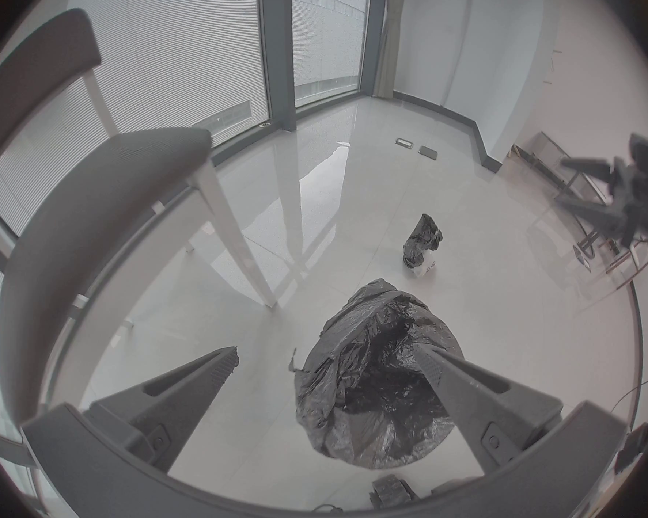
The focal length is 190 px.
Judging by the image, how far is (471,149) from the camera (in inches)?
47.06

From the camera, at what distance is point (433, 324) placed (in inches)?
9.81

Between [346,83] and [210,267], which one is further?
[346,83]

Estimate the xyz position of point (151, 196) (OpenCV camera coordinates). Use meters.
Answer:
(-0.130, -0.047, 0.107)

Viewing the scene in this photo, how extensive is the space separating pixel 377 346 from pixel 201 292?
510 millimetres

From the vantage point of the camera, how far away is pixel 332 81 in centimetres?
129.7

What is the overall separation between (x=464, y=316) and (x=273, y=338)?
0.570 m

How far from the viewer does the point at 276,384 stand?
397 mm

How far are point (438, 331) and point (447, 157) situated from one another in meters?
1.293

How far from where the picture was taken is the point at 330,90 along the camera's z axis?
1351mm

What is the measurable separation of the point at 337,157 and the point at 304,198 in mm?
367

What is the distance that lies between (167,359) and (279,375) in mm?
326

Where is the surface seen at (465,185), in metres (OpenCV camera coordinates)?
(0.802, -0.412, 0.878)

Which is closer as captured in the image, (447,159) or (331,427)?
(331,427)

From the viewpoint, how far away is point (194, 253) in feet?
1.884

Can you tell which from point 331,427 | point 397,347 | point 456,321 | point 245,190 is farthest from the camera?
point 245,190

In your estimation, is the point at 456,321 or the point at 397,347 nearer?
the point at 397,347

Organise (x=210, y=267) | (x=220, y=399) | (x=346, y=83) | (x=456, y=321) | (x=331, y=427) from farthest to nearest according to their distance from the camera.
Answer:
(x=346, y=83)
(x=210, y=267)
(x=456, y=321)
(x=220, y=399)
(x=331, y=427)

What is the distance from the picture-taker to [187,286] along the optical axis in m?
0.509

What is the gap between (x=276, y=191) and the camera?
0.748 meters

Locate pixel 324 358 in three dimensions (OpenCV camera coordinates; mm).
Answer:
(1, 107, 191)

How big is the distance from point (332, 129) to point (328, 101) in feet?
1.679

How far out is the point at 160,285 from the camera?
1.645 ft
